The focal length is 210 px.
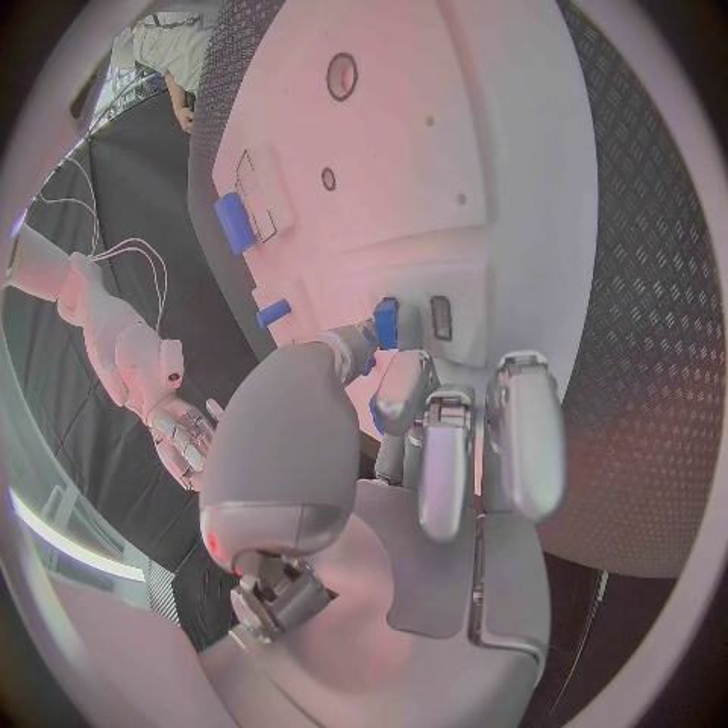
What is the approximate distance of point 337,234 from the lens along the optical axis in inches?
5.03

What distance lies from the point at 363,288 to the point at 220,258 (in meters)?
0.43

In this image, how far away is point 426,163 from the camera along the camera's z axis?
0.233ft

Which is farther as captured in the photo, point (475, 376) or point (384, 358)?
point (384, 358)

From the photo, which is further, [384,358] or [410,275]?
[384,358]

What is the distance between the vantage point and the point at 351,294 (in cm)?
15.3

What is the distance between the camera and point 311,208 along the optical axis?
13.3 centimetres

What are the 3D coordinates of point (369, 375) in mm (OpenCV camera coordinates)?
(2, 7, 214)

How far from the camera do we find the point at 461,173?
6.5 cm

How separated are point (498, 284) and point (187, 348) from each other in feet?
3.80

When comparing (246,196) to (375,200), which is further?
(246,196)

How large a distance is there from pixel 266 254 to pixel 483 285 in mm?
236

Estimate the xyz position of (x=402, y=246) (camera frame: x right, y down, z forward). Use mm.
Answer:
(20, -56, 110)

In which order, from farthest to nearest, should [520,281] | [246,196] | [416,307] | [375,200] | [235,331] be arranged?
[235,331]
[246,196]
[416,307]
[375,200]
[520,281]

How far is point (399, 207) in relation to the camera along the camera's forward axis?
9.1cm

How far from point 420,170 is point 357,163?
0.123 ft

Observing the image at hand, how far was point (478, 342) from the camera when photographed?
103 millimetres

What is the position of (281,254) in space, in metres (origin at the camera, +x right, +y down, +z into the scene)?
(-0.092, -0.097, 0.195)

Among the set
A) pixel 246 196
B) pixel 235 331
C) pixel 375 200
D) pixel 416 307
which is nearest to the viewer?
pixel 375 200

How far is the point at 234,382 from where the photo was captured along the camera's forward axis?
0.99m

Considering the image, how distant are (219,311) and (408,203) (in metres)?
1.08

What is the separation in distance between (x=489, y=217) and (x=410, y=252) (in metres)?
0.05

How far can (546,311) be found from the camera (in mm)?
75
